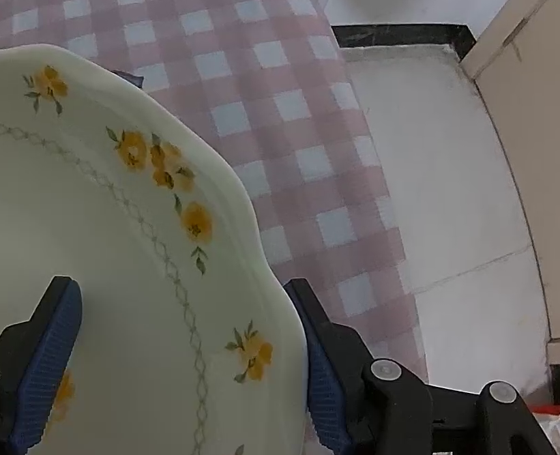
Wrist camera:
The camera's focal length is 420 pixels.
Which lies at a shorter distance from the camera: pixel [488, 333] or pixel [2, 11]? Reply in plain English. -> Pixel [2, 11] is the nearer one.
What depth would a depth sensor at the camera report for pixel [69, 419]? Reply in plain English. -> The depth is 10.7 cm.
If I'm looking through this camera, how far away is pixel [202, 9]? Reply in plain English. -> I'd say 15.6 cm.
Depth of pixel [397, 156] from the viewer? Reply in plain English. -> Roughly 101.0 cm.
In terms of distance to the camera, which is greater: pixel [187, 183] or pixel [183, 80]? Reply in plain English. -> The more distant is pixel [183, 80].
